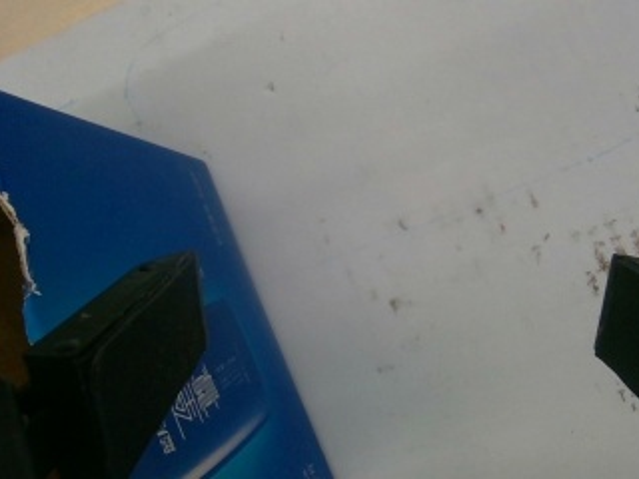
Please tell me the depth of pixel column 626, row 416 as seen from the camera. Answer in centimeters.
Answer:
about 24.1 cm
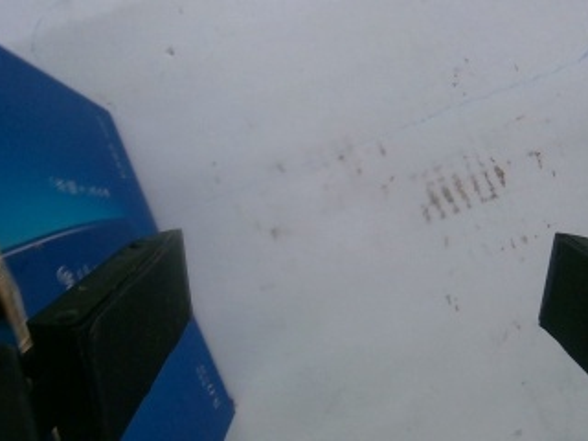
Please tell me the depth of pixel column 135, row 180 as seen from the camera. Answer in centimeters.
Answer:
about 30.0 cm
